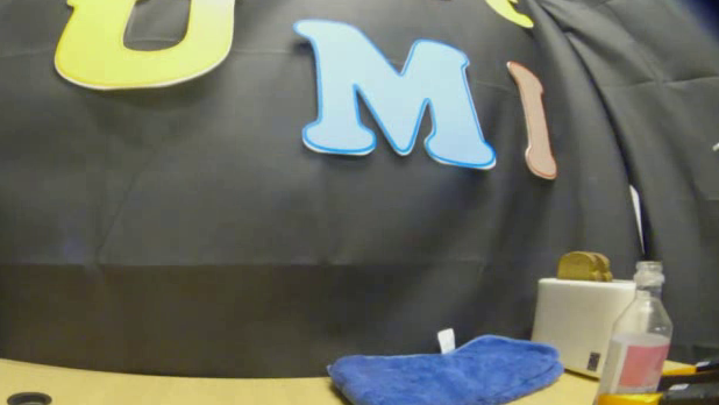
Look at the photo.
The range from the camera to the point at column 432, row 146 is 67.5 centimeters.
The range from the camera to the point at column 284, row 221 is 54.2 centimeters.
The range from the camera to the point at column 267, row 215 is 53.4 centimeters.
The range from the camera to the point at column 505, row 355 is 54.9 centimeters.
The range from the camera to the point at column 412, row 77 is 70.7 centimeters.
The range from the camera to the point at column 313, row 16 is 67.0 centimeters.
